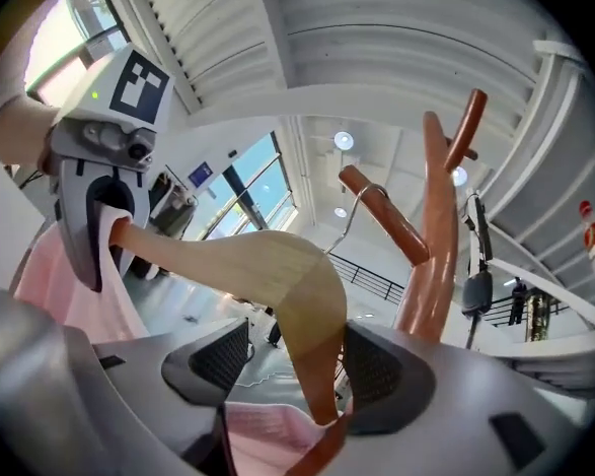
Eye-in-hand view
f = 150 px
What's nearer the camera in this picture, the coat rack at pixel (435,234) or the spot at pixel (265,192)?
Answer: coat rack at pixel (435,234)
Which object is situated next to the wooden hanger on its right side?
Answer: A reddish-brown wooden stand with peg-like branches is to the right of the hanger.
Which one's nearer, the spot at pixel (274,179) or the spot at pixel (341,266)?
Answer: spot at pixel (274,179)
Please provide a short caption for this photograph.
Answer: Robotic grippers handle a wooden clothes hanger and pink fabric in a bright, high-ceilinged room.
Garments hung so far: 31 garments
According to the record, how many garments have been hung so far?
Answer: 31 garments
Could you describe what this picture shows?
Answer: A fisheye view shows a gripper holding a wooden hanger beside a reddish-brown wooden stand, with another gripper grasping pink cloth at the left and a white corrugated ceiling above.
